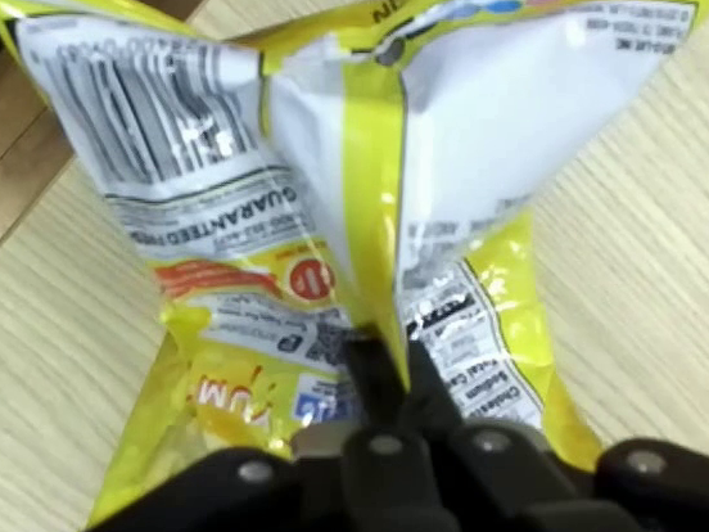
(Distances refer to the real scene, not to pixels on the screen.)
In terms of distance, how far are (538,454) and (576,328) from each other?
20.7 centimetres

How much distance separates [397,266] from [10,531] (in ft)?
0.701

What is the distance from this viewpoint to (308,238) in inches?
6.34

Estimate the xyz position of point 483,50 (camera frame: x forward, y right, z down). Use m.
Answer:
(0.147, 0.019, -0.032)

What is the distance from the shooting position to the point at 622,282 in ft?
1.089

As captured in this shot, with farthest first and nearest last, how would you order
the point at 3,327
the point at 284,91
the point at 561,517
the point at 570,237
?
the point at 570,237 > the point at 3,327 > the point at 284,91 > the point at 561,517

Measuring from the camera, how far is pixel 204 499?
112 millimetres

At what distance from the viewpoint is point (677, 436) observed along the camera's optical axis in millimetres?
346

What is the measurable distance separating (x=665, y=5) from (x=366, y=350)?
70 mm

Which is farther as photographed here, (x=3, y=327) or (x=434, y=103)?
(x=3, y=327)

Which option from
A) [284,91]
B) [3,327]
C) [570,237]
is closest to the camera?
[284,91]

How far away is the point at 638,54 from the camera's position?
152mm

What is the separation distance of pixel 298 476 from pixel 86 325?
18.9 centimetres

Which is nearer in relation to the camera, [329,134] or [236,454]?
[236,454]

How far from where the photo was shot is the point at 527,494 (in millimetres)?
119

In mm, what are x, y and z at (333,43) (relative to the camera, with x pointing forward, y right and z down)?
(152, -4, -35)

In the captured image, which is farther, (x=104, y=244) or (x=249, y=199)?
(x=104, y=244)

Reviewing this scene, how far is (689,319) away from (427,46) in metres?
0.220

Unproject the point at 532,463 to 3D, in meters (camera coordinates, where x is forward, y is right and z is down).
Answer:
(0.127, 0.023, 0.026)

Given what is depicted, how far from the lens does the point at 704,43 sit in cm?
32.5

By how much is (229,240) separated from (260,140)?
20 mm

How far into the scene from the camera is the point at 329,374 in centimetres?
17.1

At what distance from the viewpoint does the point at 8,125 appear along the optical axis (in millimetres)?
1002
